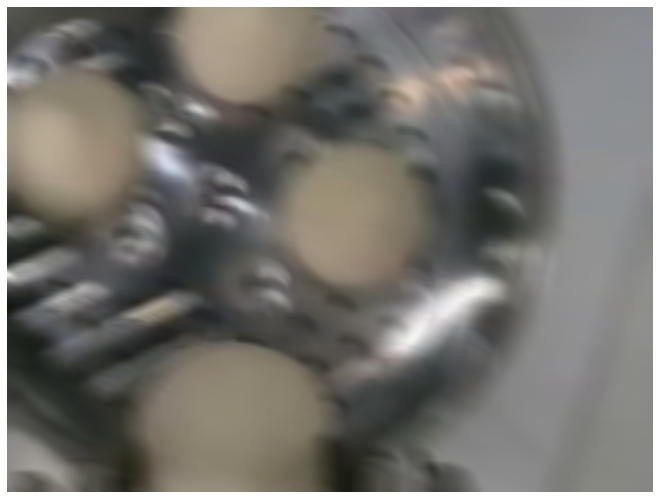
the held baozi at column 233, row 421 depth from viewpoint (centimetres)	22.2
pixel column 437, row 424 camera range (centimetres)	30.2
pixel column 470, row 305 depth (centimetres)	35.0
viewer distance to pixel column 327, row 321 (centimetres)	36.6
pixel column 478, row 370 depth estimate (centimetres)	30.8
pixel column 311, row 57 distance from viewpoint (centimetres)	37.0
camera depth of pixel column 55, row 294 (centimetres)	33.2
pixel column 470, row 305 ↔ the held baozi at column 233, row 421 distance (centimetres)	16.4
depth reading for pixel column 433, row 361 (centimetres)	34.7
